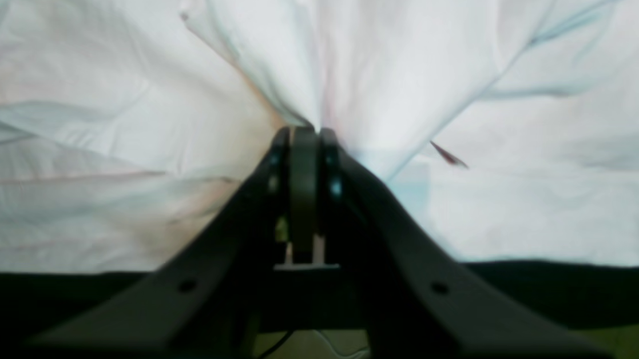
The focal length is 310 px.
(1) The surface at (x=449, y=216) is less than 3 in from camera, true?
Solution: No.
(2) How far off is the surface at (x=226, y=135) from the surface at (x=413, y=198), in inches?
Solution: 4.5 in.
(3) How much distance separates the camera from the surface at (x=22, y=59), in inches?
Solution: 7.9 in.
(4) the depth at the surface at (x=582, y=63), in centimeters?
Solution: 14.9 cm.
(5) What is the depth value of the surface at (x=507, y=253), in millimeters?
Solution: 181 mm.
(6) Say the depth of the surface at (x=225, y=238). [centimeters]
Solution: 7.0 cm.
